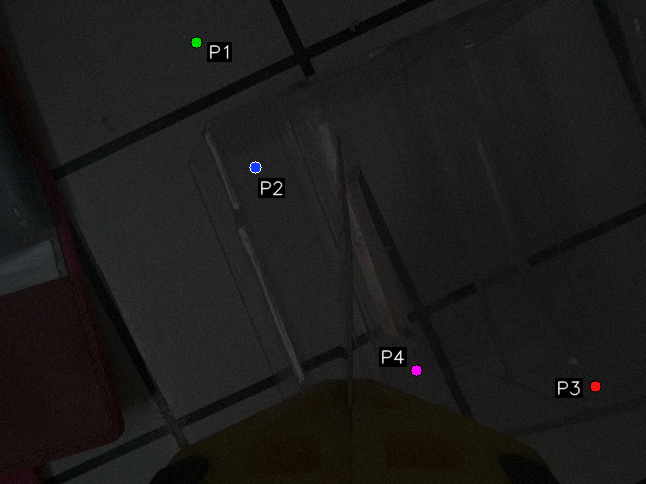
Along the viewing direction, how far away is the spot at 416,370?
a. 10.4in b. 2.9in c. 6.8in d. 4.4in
c

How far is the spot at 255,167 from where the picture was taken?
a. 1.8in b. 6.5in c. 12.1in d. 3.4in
b

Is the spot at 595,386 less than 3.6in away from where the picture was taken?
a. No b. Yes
a

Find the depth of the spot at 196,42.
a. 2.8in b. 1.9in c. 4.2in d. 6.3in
d

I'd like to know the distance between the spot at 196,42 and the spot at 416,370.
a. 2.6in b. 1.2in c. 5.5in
c

